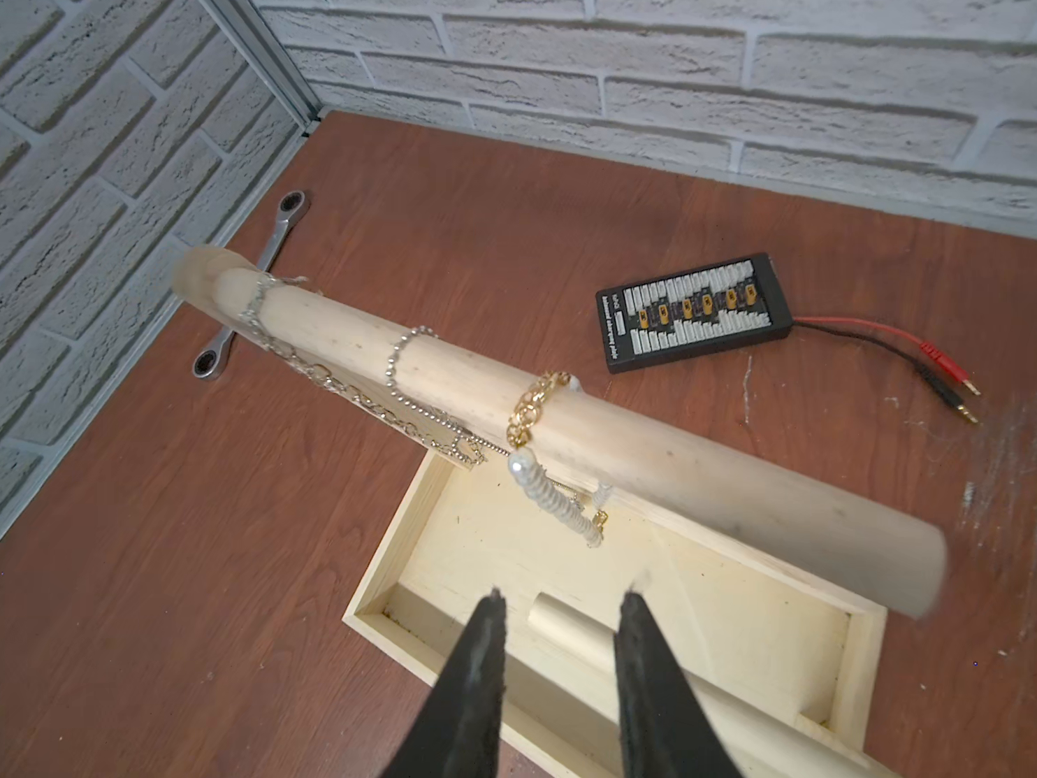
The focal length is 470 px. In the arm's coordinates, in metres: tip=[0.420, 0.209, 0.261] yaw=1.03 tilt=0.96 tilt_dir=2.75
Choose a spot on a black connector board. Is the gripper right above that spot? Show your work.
Black connector board: at (705, 310)
Going straight down, the gripper lands at: (640, 621)
Gap right in the image: about 0.065 m
Gap up in the image: about 0.204 m
Image right, in the arm's axes = (cos(yaw), sin(yaw)) = (cos(1.03), sin(1.03)) = (0.515, 0.857)
Image up, in the arm's axes = (-sin(yaw), cos(yaw)) = (-0.857, 0.515)
Move = gap right * image right + gap up * image up = 0.065 * (0.515, 0.857) + 0.204 * (-0.857, 0.515) = (-0.141, 0.161) m
New position = tip + move = (0.420, 0.209) + (-0.141, 0.161) = (0.279, 0.370) m
Distance to move = sqrt((-0.141)^2 + 0.161^2) = 0.214 m
Lined up (within 0.02 m)? 0.214 >= 0.02, so no
